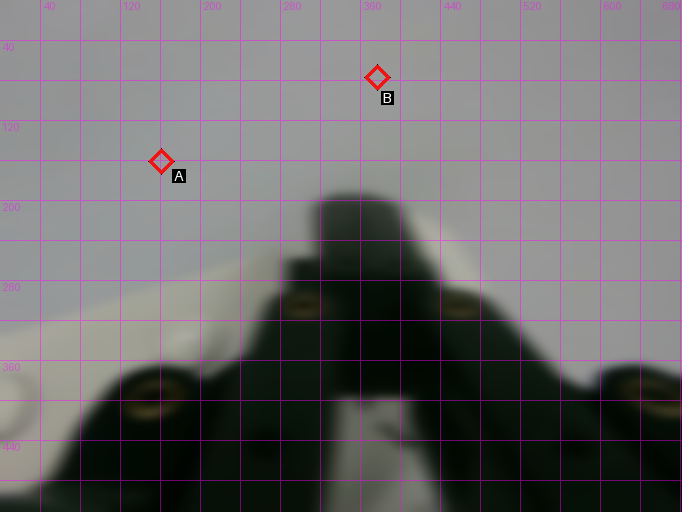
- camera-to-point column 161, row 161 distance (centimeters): 17.0
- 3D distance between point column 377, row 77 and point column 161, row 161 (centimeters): 10.1
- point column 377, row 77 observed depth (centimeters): 20.5
